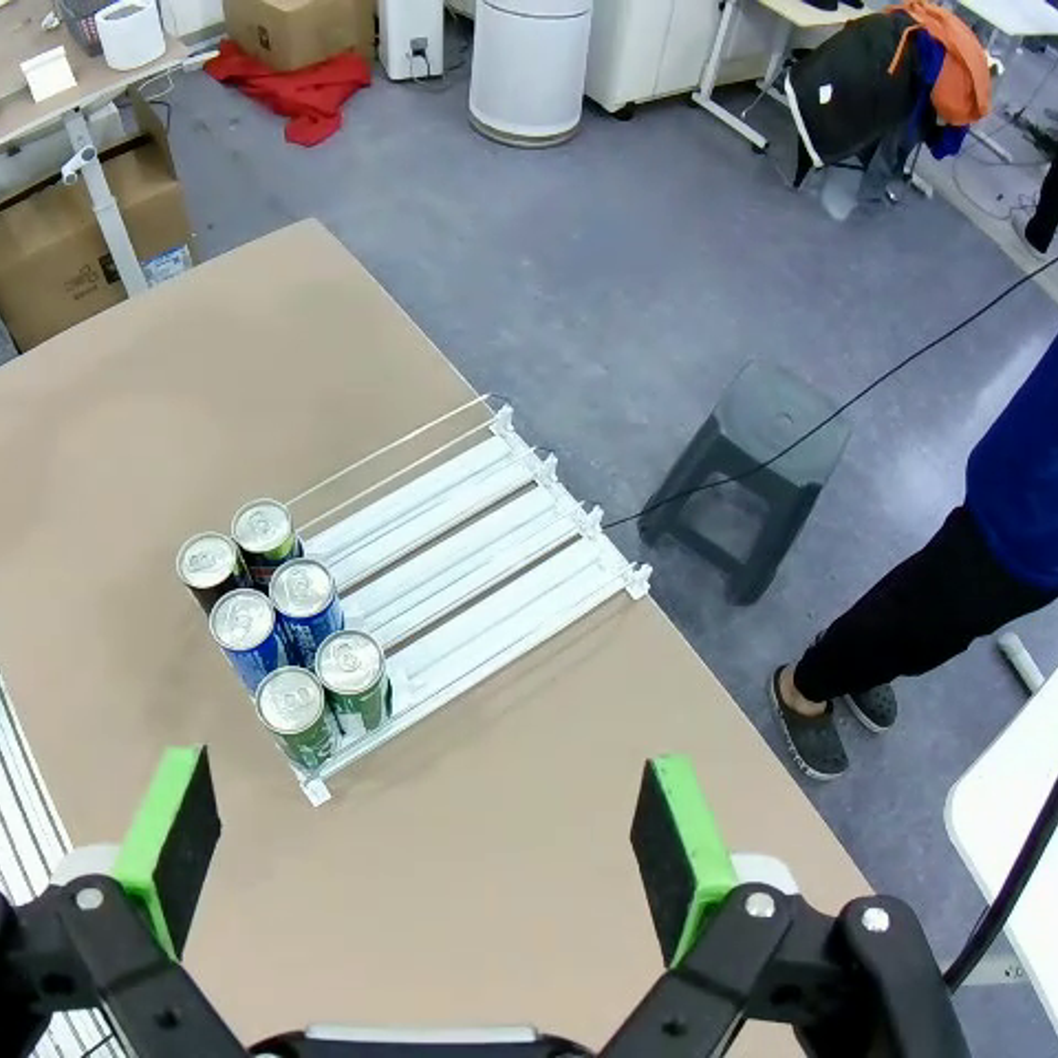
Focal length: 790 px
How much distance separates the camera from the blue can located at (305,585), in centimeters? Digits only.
61.7
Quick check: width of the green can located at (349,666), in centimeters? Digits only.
4.8
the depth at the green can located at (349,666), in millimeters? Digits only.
587
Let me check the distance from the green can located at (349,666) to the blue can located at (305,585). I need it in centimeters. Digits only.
7.6
